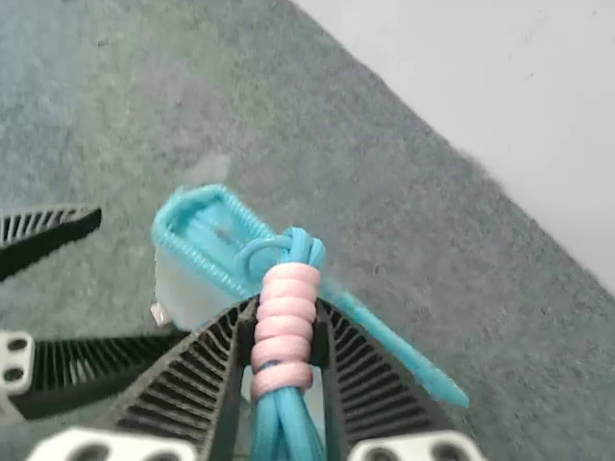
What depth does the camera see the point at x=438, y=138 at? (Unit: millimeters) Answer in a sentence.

Looking through the camera, the point at x=438, y=138 is about 462 mm away.

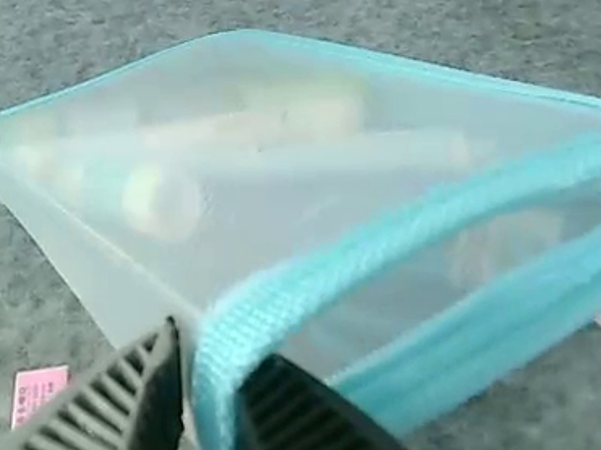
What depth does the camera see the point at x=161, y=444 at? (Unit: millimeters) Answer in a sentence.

Looking through the camera, the point at x=161, y=444 is about 103 mm away.

